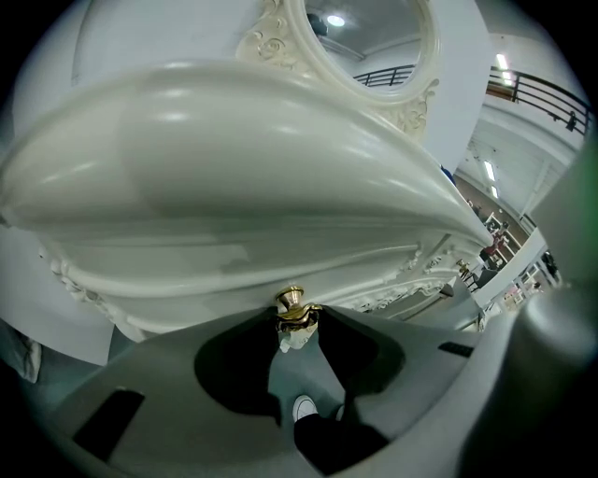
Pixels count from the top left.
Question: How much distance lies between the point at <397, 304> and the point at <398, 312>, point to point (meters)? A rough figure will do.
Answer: 0.04m

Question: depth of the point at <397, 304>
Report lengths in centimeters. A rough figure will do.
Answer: 57cm

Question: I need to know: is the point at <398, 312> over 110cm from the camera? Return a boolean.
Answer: false

